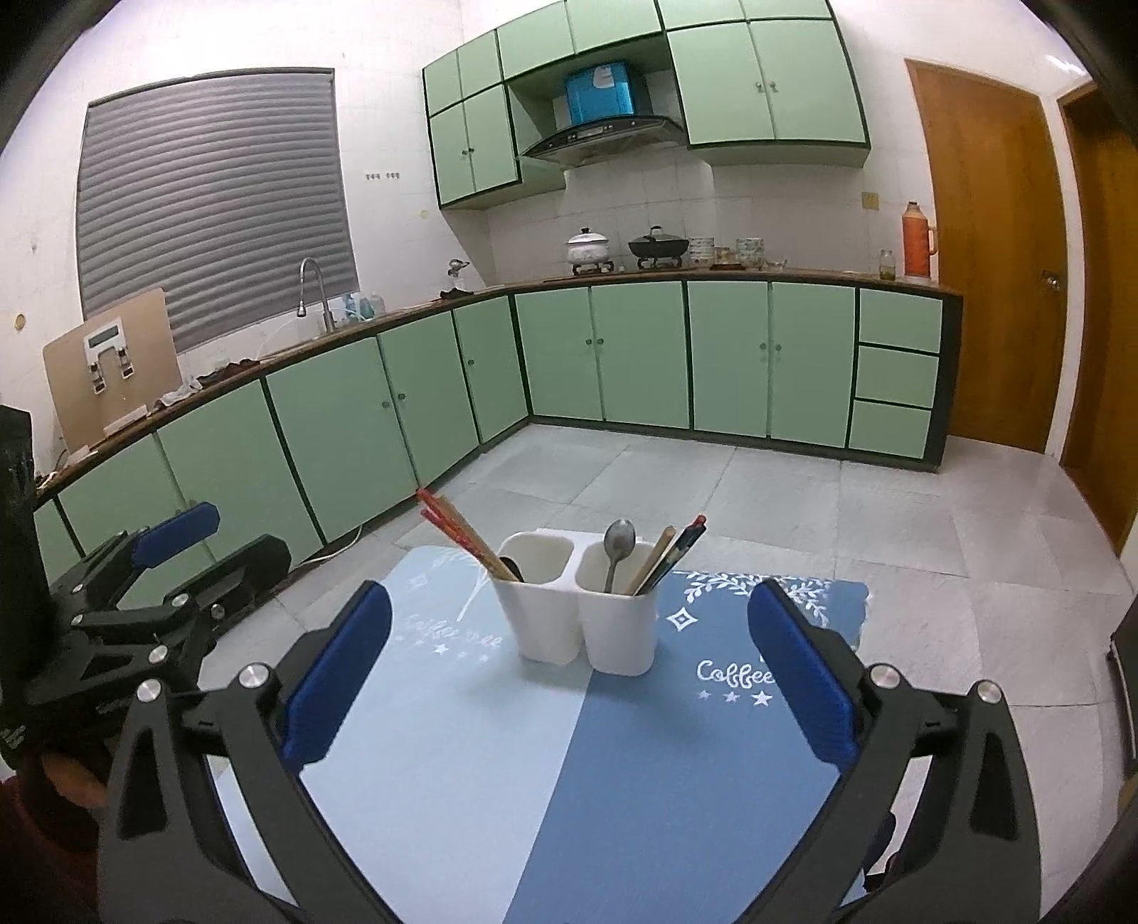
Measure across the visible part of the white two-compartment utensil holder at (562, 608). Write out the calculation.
Real size ≈ 14.3 cm
Edge pixels: (494, 587), (656, 611)
Apparent size = √((656 - 494)² + (611 - 587)²) = 164 px
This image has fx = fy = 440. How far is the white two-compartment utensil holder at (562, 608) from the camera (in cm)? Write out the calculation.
Depth = focal length × real size / apparent size = 440 × 14.3 / 164 = 38.4 cm
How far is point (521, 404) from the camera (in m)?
2.382
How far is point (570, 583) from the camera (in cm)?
35.3
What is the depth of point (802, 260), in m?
1.779
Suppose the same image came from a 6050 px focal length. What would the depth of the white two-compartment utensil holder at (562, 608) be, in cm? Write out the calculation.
Depth = focal length × real size / apparent size = 6050 × 14.3 / 164 = 527.5 cm
